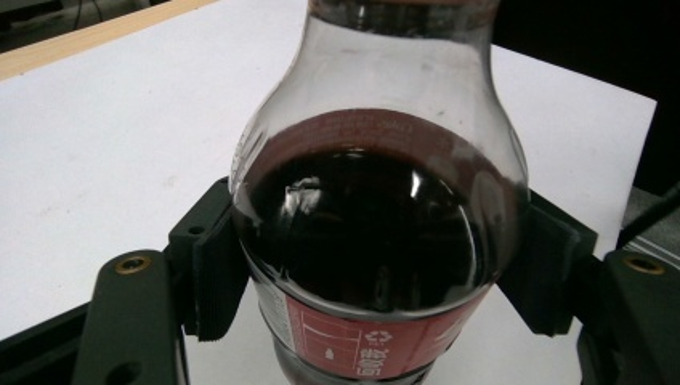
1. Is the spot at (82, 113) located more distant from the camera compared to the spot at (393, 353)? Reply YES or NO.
YES
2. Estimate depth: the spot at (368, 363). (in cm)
8.3
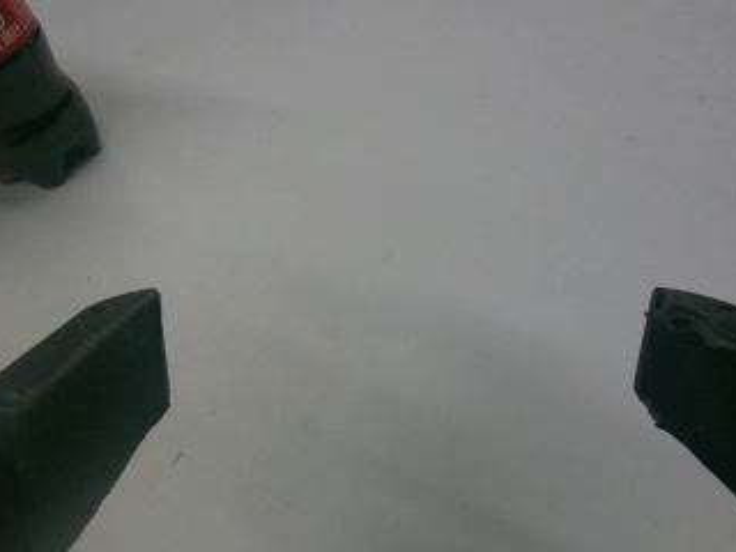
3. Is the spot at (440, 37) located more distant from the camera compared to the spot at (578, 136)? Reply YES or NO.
YES
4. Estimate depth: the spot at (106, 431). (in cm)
7.3
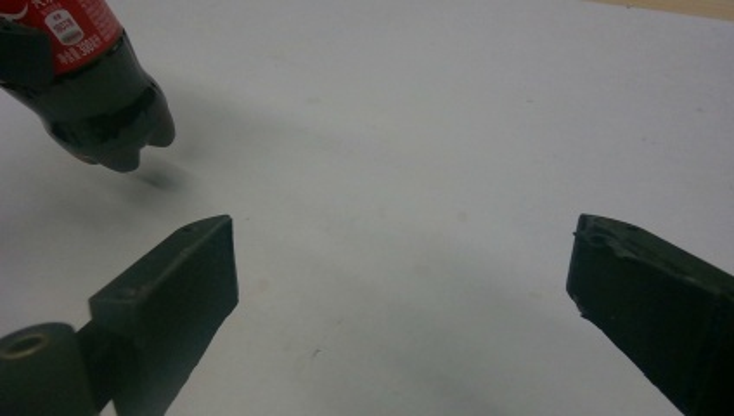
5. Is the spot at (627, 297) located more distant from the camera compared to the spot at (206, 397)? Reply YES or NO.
NO
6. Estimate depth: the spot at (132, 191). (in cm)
26.0
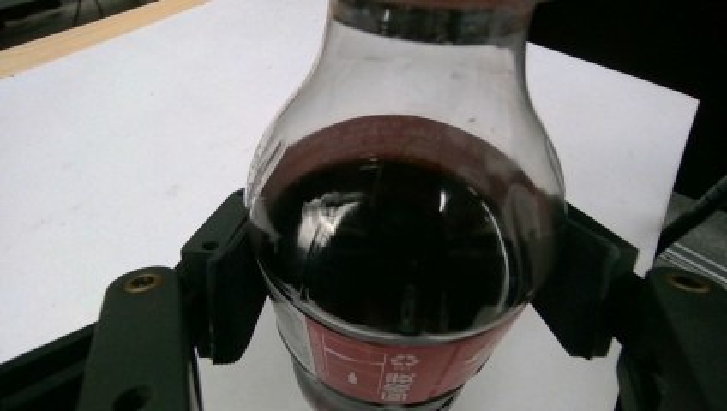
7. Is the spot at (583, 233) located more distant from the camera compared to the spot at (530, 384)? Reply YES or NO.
NO
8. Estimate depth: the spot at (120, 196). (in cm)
24.6
